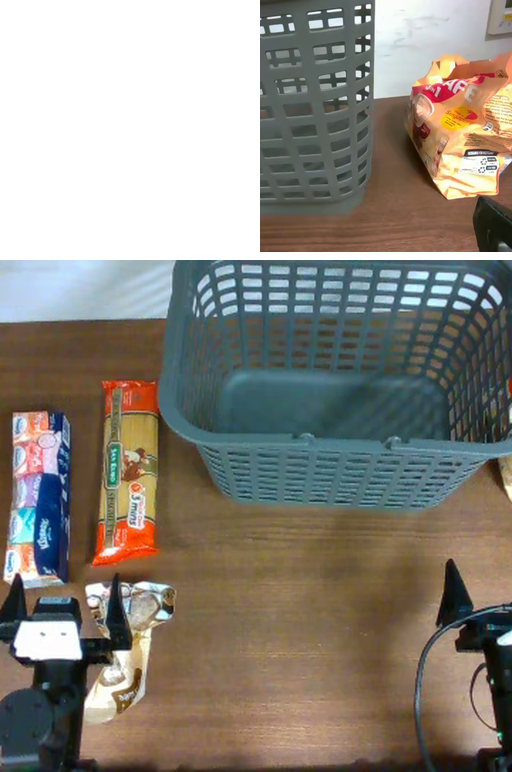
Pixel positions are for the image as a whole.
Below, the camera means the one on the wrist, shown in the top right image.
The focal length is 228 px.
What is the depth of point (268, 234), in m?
0.28
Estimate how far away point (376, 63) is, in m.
0.58
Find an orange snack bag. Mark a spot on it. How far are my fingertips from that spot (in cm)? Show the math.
Where the fingertips would meet: at (357, 208), depth ≈ 9.5 cm
Orange snack bag: at (469, 126), depth ≈ 27.1 cm
Ahead = object depth − fingertip depth = 27.1 − 9.5 = 17.6 cm
Right of the fingertips ≈ 13.3 cm
Down from the fingertips ≈ -3.3 cm
Total distance = √(ahead² + right² + down²) = √(17.6² + 13.3² + (-3.3)²) = 22.3 cm
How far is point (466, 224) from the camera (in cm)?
26.6
